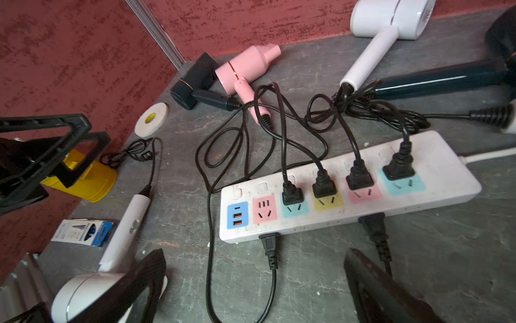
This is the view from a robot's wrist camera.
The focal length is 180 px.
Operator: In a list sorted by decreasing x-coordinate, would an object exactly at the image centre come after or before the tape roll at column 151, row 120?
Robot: Before
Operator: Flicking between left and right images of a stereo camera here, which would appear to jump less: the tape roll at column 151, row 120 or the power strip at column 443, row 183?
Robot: The tape roll
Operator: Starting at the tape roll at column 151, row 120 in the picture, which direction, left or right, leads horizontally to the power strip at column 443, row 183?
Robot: Right
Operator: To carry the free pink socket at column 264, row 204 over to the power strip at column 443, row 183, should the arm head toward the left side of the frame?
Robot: No
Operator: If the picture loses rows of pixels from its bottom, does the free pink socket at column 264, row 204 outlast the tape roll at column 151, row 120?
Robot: No
